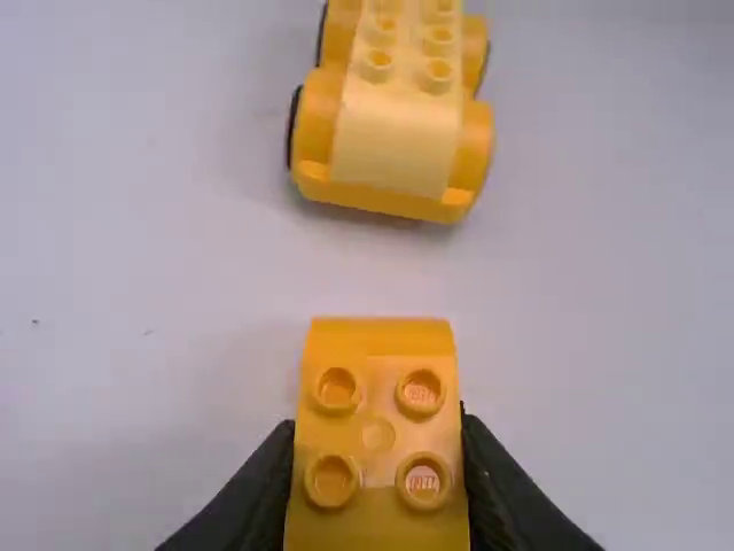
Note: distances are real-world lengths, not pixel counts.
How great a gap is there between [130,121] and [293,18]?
86mm

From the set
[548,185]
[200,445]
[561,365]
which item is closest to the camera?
[200,445]

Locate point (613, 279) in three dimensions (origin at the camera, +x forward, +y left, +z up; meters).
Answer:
(0.147, -0.078, 0.000)

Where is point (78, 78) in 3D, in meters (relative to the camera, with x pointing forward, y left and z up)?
(0.156, 0.105, 0.071)

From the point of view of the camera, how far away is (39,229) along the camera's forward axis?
12.5 cm

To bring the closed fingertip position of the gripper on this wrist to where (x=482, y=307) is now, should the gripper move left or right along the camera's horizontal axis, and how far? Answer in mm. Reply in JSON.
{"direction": "right", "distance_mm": 31}

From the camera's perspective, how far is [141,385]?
0.11 m

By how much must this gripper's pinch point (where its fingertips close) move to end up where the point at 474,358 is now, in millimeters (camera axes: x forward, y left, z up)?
(31, -27, 12)

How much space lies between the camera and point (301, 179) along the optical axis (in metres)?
0.13

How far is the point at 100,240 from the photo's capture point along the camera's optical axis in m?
0.13

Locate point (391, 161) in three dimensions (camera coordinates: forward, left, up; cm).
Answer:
(12.1, -0.4, 3.2)

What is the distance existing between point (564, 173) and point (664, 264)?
48mm

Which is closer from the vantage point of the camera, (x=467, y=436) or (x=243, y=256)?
(x=467, y=436)

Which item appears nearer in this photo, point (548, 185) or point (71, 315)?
point (71, 315)

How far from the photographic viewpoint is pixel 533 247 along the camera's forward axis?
0.15 metres

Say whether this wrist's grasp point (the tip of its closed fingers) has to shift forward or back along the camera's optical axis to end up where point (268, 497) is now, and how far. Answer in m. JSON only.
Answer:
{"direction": "back", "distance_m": 0.029}

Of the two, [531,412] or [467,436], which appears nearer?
[467,436]

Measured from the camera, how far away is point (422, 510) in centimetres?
7.8

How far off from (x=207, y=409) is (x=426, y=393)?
55 mm

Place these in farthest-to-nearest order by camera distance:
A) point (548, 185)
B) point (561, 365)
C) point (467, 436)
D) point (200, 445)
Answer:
point (548, 185), point (561, 365), point (200, 445), point (467, 436)

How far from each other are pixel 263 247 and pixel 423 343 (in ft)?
0.21

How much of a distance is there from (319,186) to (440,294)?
0.05 m

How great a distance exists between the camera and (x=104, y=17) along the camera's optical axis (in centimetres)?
17.4

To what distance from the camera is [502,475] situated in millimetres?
67

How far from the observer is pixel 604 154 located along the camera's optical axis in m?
0.18

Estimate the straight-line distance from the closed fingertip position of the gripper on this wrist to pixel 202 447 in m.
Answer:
0.04

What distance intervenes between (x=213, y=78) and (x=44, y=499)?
5.59 inches
